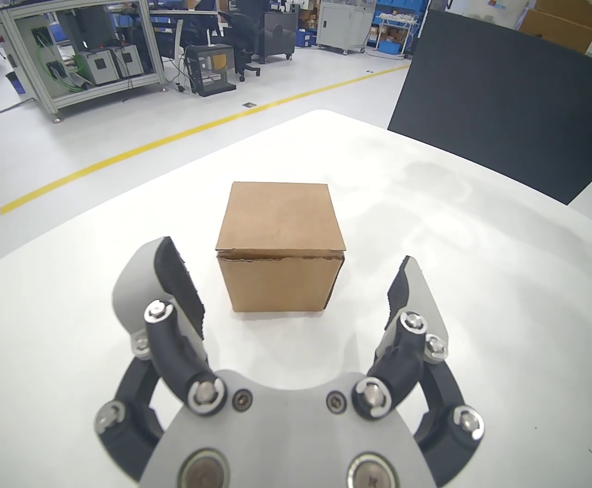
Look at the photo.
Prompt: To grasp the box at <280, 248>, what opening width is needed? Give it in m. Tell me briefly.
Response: About 0.080 m across.

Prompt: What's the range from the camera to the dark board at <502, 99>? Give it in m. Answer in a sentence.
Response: I'd estimate 0.664 m.

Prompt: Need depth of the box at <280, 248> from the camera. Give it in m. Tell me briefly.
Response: Looks like 0.138 m.

